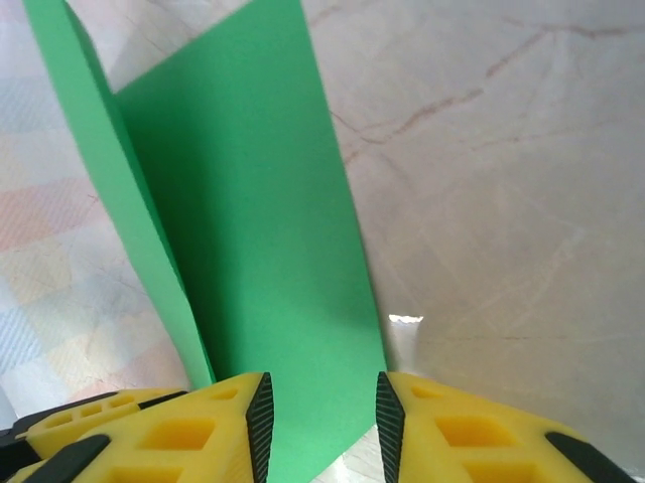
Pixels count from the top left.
[request] Robot, how far are your fingertips from the green paper at (238,161)?
Options: 0.064 metres | 0.215 metres | 0.117 metres | 0.394 metres
[reply] 0.064 metres
